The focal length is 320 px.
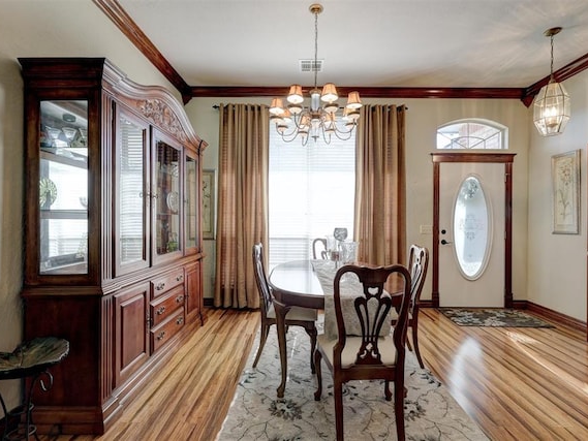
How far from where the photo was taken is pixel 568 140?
12.6ft

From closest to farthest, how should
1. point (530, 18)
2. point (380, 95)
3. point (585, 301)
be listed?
point (530, 18) → point (585, 301) → point (380, 95)

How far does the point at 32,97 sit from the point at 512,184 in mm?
5316

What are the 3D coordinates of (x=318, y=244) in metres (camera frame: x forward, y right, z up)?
(4.64, 0.36, -0.34)

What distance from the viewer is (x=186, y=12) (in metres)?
2.89

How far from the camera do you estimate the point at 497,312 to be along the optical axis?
4.33m

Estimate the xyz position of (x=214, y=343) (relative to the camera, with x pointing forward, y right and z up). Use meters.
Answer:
(3.30, -0.80, -1.24)

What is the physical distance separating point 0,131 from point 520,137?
560 centimetres

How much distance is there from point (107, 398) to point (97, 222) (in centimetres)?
109

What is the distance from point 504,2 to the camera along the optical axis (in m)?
2.68

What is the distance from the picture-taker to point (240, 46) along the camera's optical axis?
345 cm

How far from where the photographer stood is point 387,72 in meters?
4.00

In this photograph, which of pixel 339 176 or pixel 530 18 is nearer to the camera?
pixel 530 18

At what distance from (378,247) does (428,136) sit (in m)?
1.73

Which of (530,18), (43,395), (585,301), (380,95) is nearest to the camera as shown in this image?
(43,395)

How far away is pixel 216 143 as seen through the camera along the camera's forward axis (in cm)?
458

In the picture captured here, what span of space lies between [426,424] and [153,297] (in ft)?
7.07

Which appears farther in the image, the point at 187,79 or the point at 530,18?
the point at 187,79

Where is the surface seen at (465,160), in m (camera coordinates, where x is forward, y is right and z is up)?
(4.53, 2.43, 0.85)

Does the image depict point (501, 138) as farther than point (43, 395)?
Yes

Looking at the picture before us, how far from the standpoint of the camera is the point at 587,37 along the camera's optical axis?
10.4 feet

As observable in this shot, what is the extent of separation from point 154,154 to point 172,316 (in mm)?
1475

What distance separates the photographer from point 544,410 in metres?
2.13
